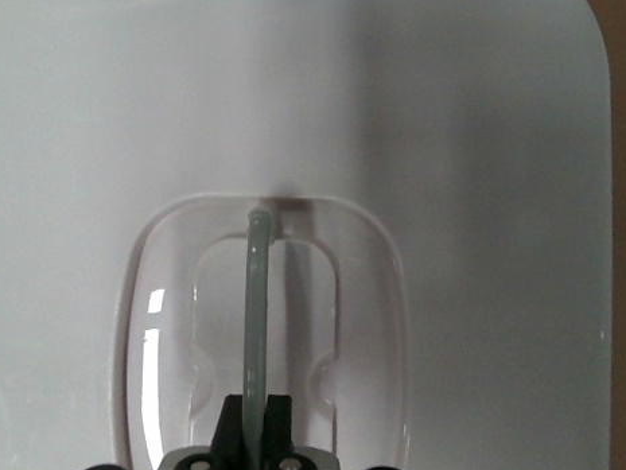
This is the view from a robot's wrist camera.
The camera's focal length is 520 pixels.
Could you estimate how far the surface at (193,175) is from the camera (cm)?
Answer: Roughly 21.3 centimetres.
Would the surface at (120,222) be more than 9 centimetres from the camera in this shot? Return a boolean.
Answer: True
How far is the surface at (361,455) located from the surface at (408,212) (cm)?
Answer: Roughly 9.9 centimetres.
